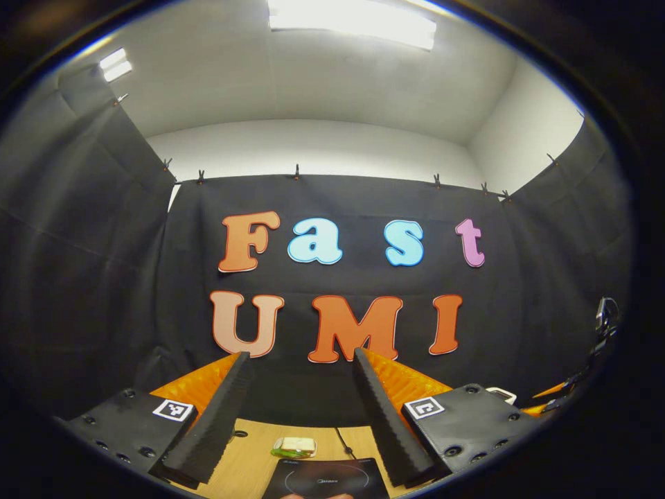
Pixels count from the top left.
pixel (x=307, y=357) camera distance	29 in
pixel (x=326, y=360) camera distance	29 in
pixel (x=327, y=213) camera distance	36 in
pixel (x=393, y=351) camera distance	29 in
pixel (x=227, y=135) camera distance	67 in
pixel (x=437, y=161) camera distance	74 in
